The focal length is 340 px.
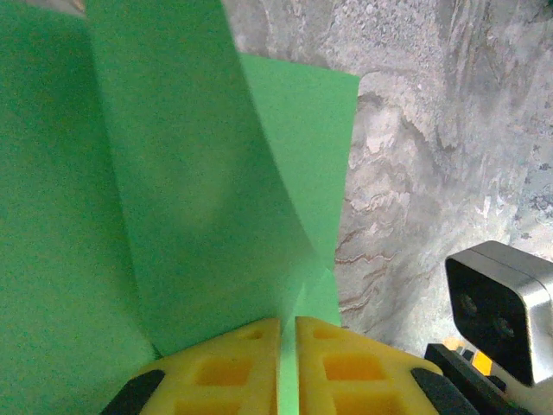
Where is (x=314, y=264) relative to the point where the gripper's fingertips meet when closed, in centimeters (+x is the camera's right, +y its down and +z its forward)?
(0.9, -1.9, 0.5)

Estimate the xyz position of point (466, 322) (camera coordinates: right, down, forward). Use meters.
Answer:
(0.082, 0.050, 0.148)

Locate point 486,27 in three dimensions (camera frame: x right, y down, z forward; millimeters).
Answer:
(109, -96, 178)

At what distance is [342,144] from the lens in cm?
9.8

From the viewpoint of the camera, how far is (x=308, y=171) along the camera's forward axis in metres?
0.089

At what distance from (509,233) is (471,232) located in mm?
260

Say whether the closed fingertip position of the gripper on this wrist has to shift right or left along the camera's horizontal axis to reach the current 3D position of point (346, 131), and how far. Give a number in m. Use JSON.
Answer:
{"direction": "right", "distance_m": 0.018}

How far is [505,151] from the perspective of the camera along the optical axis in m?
0.303

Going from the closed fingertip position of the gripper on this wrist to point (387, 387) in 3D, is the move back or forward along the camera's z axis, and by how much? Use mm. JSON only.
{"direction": "back", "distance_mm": 35}

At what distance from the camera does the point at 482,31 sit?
174 millimetres

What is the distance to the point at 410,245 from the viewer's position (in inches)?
6.71

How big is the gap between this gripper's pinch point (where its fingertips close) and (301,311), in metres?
0.008

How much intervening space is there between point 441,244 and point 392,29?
5.90 inches

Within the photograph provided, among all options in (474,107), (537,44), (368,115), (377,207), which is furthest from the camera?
(537,44)

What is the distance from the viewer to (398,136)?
129 millimetres

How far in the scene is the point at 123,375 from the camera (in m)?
0.062

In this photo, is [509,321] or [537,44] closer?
[509,321]

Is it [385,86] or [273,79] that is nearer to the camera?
[273,79]

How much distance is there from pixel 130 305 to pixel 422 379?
0.054 m

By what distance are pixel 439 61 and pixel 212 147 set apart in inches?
4.81

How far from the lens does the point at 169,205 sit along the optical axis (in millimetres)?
61

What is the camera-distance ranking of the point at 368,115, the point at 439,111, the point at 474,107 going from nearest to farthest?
the point at 368,115, the point at 439,111, the point at 474,107

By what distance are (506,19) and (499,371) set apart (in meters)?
0.199

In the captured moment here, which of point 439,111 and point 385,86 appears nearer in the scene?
point 385,86

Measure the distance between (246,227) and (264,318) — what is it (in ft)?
0.088

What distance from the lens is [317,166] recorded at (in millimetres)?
92

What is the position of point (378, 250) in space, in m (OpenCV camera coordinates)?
(0.041, 0.018, 0.141)
